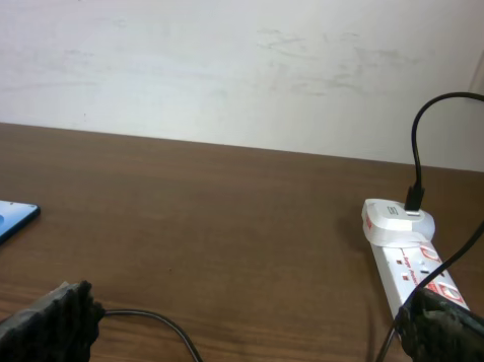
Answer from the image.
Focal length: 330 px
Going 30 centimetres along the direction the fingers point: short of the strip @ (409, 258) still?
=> nope
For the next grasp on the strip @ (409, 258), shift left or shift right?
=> right
